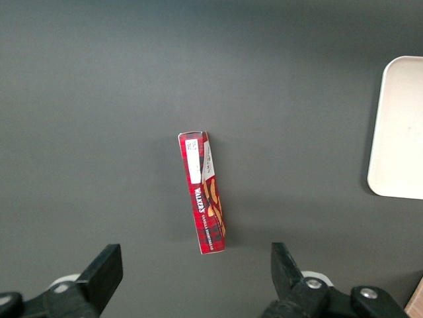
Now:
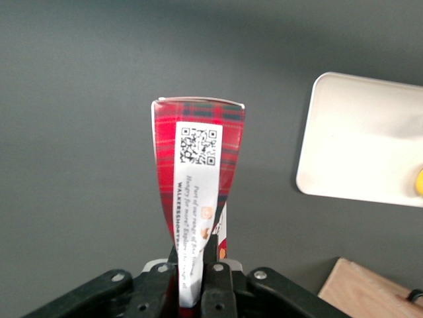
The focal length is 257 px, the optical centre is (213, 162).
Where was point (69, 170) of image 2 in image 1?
[126, 176]
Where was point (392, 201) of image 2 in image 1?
out of view
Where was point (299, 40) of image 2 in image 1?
[364, 23]
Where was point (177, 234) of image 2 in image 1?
moved
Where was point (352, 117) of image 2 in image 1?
out of view
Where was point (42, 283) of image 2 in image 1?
hidden
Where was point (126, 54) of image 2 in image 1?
[179, 56]
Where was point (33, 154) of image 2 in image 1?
[93, 161]
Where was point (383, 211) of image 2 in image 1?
out of view
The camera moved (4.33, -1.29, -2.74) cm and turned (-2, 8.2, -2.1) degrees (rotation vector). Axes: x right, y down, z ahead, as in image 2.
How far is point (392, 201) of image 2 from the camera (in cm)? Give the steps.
In image 1: out of view, so can't triangulate
Estimated depth: about 59.8 cm
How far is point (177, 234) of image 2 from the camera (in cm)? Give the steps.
In image 1: it moved, so can't triangulate
Estimated depth: about 10.7 cm
